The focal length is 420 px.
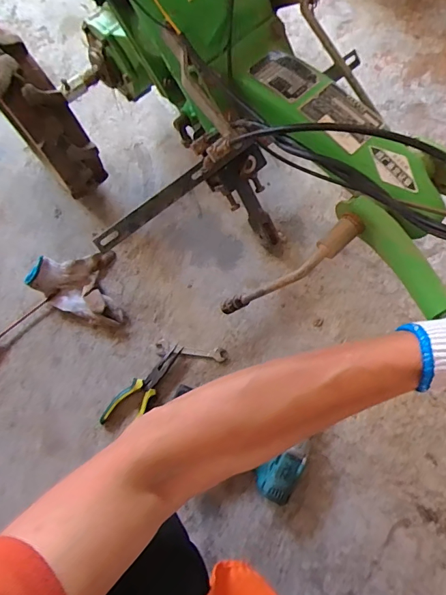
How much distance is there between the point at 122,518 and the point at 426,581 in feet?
2.20

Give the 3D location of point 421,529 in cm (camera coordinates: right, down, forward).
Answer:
(33.6, 39.4, 70.8)

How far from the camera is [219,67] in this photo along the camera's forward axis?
0.48 metres

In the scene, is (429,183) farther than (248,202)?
No

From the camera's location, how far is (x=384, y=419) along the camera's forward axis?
754 mm

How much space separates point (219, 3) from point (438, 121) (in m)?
0.68

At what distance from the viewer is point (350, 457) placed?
0.74 m

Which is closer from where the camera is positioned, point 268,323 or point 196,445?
point 196,445

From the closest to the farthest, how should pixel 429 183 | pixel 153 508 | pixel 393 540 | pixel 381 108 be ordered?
pixel 153 508
pixel 429 183
pixel 393 540
pixel 381 108

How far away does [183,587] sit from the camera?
0.35 m

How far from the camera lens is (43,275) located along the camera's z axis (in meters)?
0.74

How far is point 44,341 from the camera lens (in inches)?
30.28

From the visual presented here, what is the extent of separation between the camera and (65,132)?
616mm

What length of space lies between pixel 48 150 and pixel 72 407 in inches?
17.06

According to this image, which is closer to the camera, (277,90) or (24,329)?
(277,90)

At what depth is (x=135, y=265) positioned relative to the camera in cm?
82.0

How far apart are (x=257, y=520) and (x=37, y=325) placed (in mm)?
518

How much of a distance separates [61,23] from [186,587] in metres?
1.08

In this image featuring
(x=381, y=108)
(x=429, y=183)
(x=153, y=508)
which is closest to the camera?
(x=153, y=508)

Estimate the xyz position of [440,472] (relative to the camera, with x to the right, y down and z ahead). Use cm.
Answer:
(38.0, 30.5, 72.7)

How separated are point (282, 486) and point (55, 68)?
0.95m

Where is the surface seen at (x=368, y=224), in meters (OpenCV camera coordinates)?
(0.149, -0.075, 0.428)

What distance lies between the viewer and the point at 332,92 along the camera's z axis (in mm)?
454
